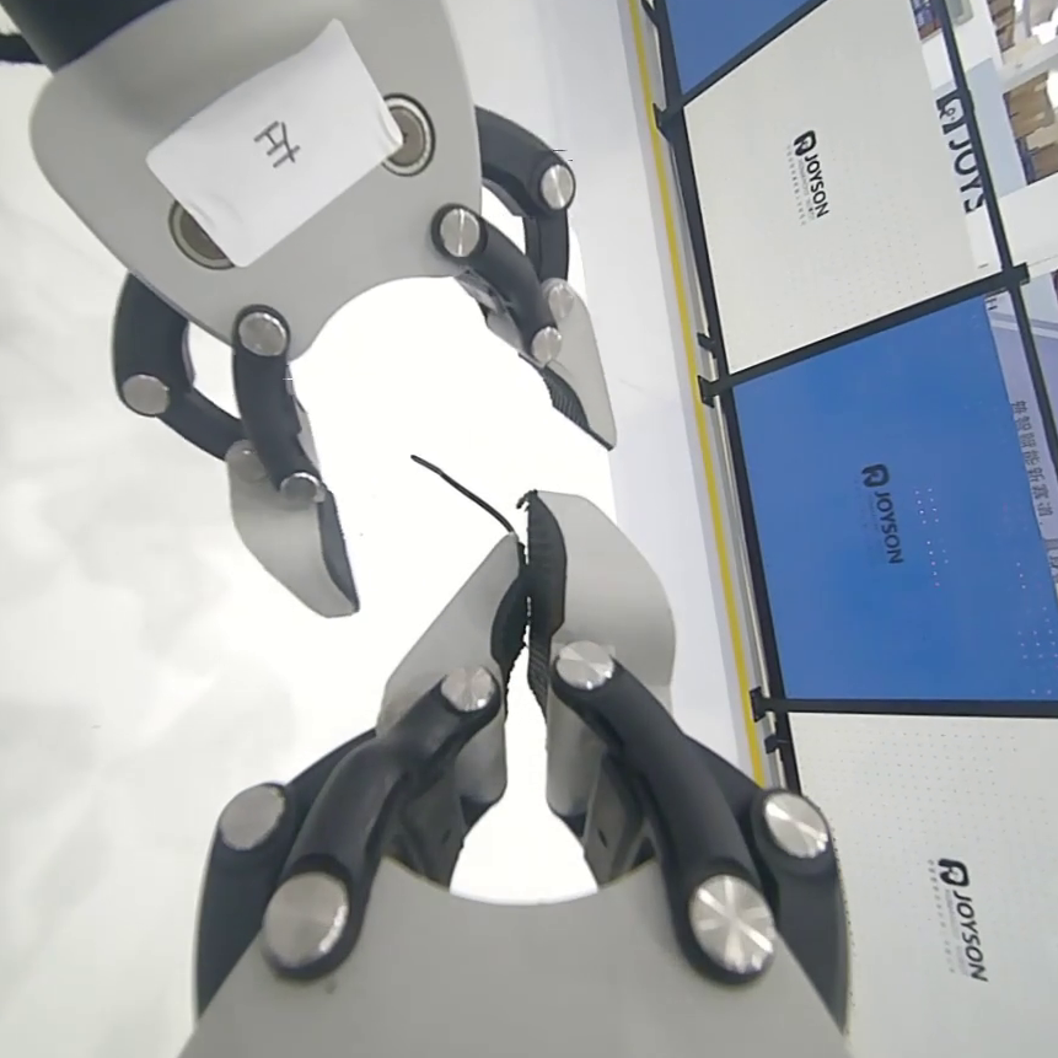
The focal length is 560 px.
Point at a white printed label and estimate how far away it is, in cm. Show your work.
Location: (307, 127)
Endpoints: (191, 214), (370, 77)
Apparent size = √((370 − 191)² + (214 − 77)²) = 225 px
True size ≈ 3.8 cm
Depth = focal length × true size / apparent size = 560 × 3.8 / 225 = 9.5 cm
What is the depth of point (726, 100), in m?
2.378
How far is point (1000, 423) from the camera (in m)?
1.801
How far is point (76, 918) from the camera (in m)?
0.217
